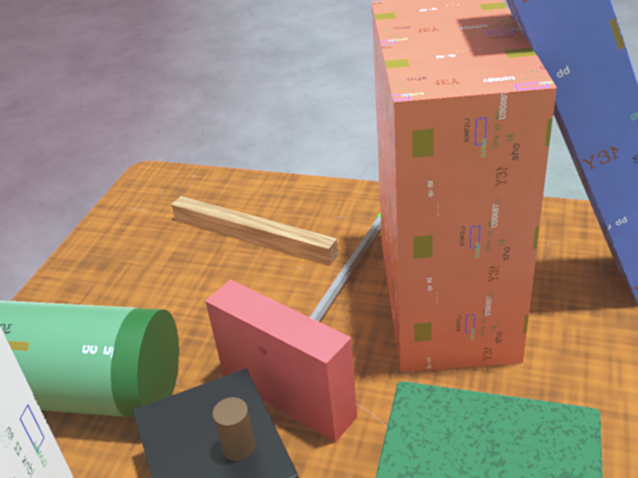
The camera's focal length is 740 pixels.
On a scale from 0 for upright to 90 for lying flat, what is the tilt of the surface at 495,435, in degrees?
90 deg.

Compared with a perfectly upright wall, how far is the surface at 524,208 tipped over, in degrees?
0 deg.

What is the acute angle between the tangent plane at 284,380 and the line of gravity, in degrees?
0 deg.

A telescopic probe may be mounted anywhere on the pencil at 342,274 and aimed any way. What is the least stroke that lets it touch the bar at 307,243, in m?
0.011 m.

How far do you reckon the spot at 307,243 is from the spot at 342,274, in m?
0.036 m.

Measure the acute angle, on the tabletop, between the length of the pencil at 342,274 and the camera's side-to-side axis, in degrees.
64 deg.

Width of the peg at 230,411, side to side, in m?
0.016 m.

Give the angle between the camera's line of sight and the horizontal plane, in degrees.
38 deg.

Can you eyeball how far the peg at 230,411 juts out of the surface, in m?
0.027 m.

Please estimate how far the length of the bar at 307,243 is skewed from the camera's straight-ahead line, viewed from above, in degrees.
57 deg.

